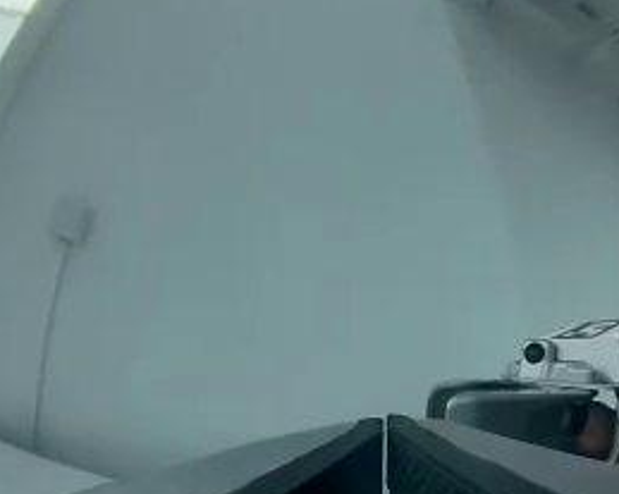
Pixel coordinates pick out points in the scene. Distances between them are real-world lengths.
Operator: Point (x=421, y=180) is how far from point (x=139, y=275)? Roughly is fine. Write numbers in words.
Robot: Eight hundred eight millimetres.
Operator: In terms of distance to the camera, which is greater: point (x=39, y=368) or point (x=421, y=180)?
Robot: Point (x=421, y=180).
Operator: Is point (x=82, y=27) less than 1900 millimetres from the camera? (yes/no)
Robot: Yes.
